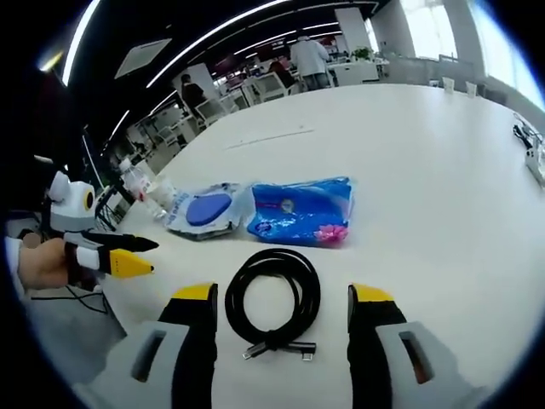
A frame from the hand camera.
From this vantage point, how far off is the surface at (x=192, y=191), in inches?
roughly 15 inches

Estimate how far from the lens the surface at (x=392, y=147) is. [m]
roughly 0.28 meters

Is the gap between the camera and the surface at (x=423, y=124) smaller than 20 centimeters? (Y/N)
N

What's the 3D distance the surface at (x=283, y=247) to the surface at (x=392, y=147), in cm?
roughly 27 centimeters

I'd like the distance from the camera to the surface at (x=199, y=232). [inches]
roughly 11 inches

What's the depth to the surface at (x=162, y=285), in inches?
roughly 9 inches

